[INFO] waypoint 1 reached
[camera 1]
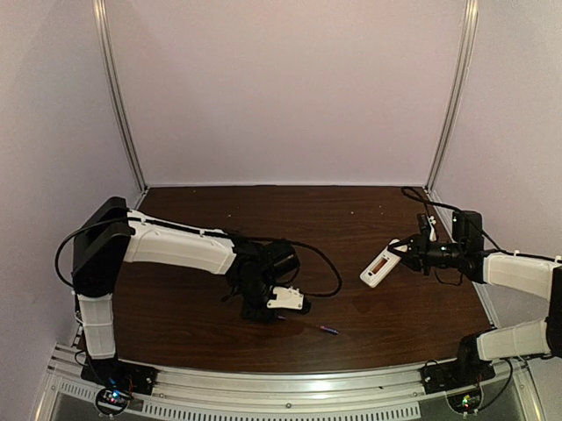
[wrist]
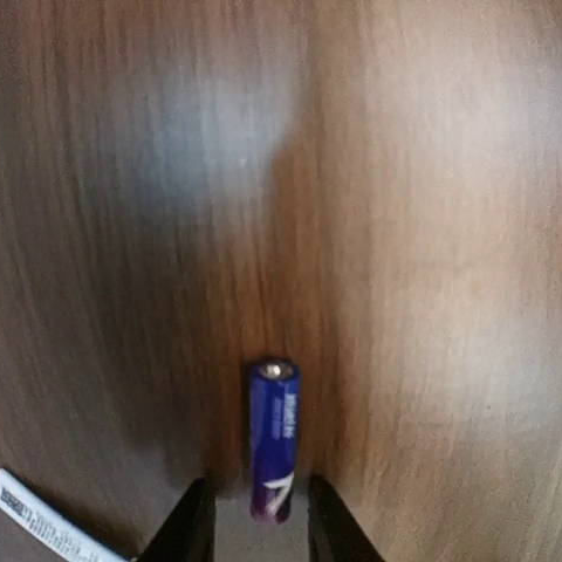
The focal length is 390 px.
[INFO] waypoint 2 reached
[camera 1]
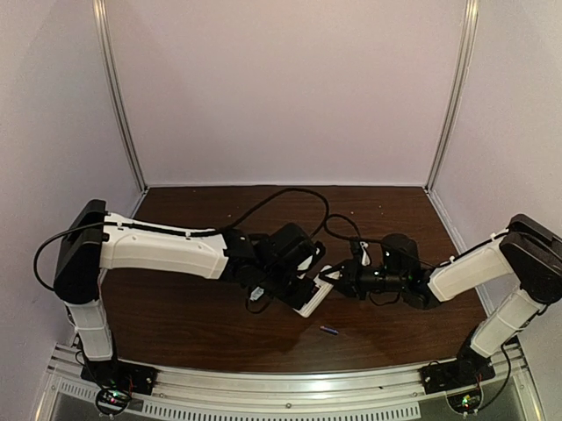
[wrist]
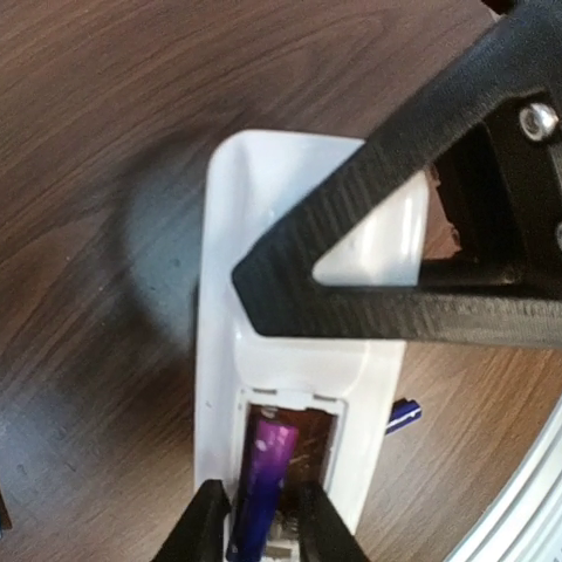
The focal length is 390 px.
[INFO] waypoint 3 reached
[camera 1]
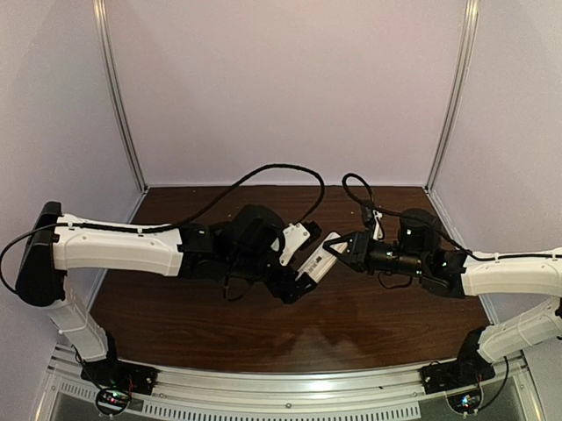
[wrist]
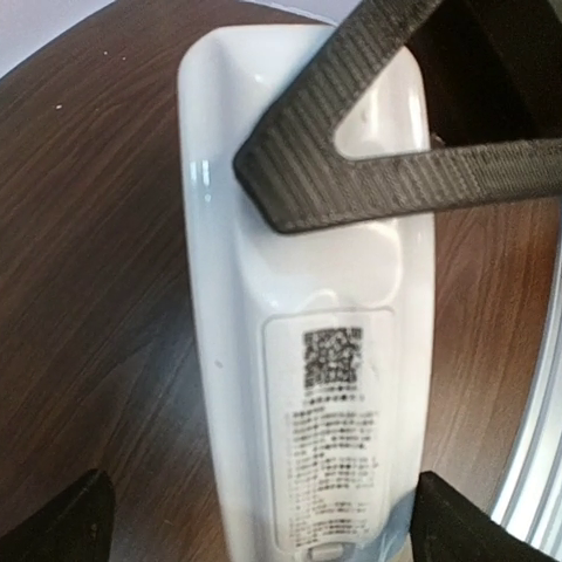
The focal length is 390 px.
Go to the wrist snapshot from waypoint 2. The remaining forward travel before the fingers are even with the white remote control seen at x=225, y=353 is 0.009 m.
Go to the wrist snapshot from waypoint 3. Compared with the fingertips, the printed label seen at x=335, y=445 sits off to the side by 0.014 m to the right.
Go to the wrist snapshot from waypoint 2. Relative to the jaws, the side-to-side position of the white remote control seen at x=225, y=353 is 0.008 m to the left.
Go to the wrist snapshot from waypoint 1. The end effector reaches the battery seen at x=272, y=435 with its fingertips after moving 0.002 m to the right, 0.026 m up and 0.003 m back.
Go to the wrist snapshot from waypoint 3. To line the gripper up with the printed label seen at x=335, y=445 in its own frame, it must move 0.029 m up.
